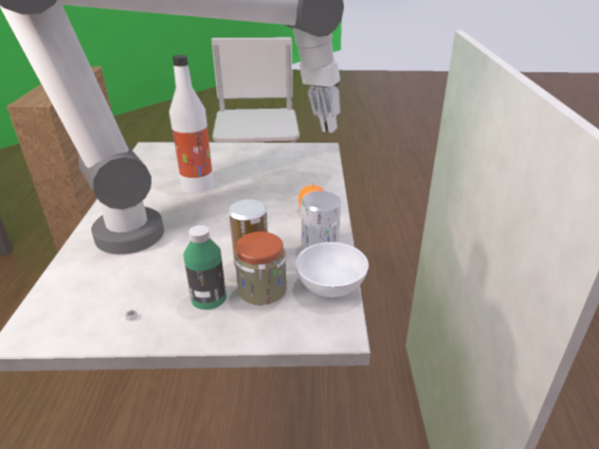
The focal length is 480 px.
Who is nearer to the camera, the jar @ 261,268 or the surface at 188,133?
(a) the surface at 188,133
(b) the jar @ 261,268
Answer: (b) the jar @ 261,268
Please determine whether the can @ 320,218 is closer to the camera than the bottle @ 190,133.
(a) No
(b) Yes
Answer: (b) Yes
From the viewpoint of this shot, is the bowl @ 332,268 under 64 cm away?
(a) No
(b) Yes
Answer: (a) No
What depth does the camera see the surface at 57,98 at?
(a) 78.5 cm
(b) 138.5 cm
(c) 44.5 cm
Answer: (a) 78.5 cm
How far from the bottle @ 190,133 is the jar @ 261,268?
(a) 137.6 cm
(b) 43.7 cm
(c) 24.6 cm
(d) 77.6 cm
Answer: (b) 43.7 cm
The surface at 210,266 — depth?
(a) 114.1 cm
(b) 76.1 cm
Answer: (b) 76.1 cm
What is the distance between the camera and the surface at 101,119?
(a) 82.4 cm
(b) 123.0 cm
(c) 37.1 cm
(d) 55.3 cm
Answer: (a) 82.4 cm
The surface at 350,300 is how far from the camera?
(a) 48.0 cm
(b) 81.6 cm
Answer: (b) 81.6 cm
